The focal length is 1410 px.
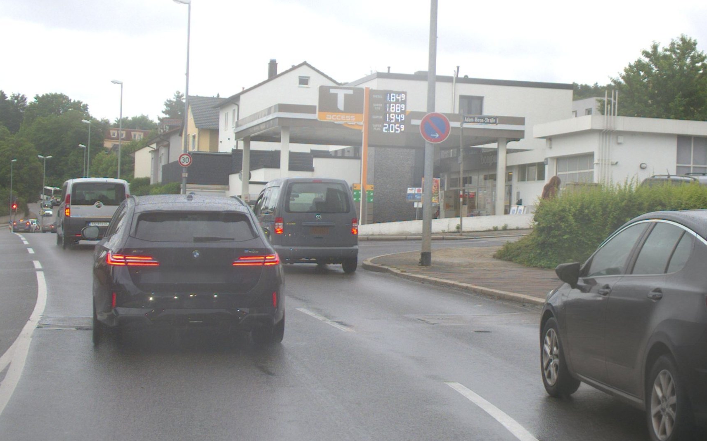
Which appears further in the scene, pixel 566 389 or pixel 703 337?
pixel 566 389

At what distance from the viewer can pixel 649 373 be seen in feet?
24.7

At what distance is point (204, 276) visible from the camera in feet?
42.3

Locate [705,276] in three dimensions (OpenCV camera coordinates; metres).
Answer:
(1.86, 0.29, 7.47)

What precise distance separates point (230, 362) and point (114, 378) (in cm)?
128

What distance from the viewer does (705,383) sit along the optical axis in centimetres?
760

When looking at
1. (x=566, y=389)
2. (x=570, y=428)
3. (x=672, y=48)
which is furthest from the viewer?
(x=672, y=48)

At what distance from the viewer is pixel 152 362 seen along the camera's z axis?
12.7m

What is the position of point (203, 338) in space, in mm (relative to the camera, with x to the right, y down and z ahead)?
(-1365, 1065, 12836)

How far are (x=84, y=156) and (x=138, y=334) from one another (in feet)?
5.95

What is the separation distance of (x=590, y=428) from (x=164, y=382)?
4.73 meters

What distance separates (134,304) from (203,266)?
0.71 metres

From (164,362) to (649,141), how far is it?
1596 inches

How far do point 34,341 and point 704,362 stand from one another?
8253 mm

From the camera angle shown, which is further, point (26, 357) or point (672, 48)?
point (672, 48)

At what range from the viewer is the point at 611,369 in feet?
30.7

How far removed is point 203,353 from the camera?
12874 millimetres

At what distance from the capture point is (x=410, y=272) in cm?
2649

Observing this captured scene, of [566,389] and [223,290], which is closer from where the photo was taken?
[566,389]

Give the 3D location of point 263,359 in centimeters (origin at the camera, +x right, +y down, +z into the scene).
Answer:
(-83, 126, 1297)

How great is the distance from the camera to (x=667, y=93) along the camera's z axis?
69622 millimetres

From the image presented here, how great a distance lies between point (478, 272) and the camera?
2578 cm

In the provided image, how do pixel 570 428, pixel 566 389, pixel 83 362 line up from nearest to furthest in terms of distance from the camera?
pixel 570 428
pixel 566 389
pixel 83 362
